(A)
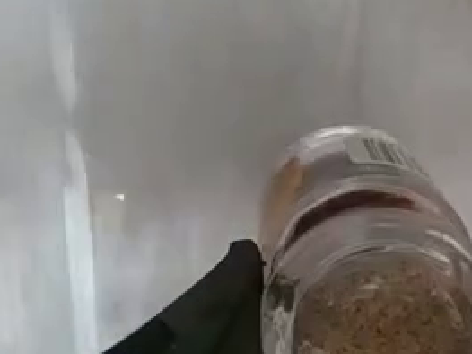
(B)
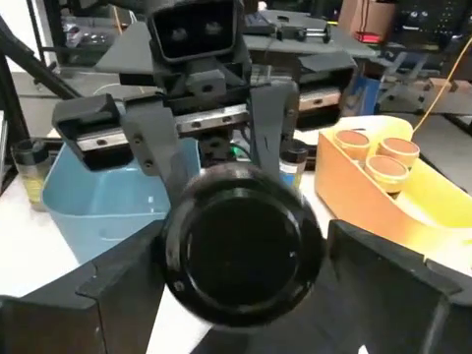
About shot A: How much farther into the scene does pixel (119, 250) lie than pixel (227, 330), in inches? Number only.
3

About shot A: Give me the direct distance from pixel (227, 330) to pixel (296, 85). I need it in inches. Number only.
4

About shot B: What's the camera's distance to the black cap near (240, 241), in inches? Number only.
4

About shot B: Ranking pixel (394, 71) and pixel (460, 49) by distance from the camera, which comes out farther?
pixel (394, 71)

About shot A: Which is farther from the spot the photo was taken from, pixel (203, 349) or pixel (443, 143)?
pixel (443, 143)

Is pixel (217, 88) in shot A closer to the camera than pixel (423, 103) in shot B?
yep

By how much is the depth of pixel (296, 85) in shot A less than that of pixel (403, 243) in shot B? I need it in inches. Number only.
9

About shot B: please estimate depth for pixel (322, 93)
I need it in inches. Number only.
8

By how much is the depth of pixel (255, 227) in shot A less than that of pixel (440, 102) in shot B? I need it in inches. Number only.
129

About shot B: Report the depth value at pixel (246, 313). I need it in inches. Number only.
4

